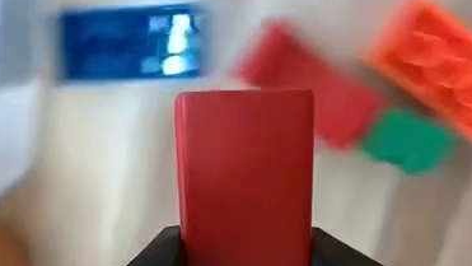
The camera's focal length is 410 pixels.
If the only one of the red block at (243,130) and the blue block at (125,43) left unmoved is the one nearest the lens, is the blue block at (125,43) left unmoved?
No.
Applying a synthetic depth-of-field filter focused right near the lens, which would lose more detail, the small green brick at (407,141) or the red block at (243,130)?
The small green brick.
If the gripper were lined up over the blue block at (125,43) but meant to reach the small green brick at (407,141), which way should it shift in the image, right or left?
Right.
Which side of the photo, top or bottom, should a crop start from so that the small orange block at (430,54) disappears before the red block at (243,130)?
Top.
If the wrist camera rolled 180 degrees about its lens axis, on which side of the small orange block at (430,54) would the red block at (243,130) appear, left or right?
Right.
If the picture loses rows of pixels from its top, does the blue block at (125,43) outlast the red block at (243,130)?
No.
